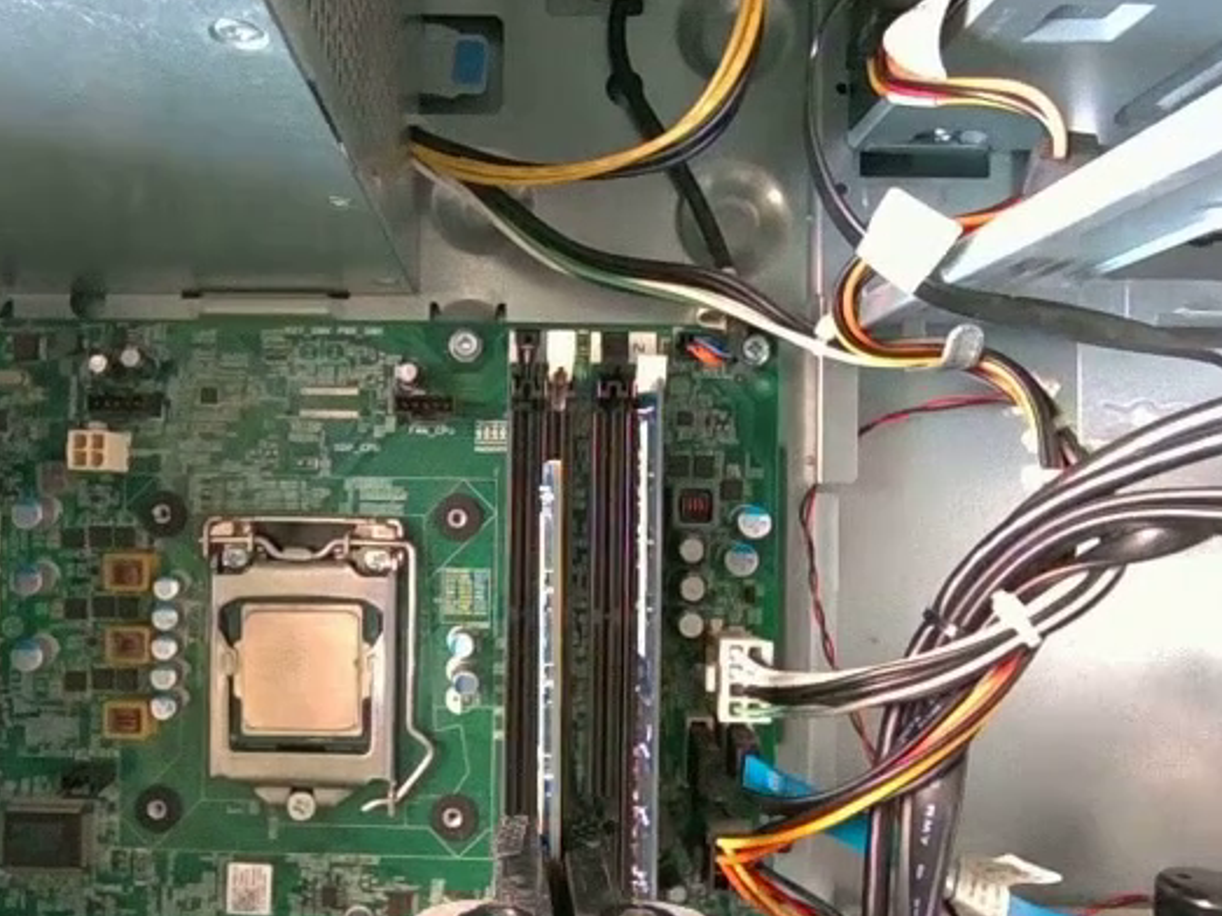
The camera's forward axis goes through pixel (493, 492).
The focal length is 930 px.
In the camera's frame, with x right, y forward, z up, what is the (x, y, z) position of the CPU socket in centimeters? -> [-4.5, 23.0, -2.6]
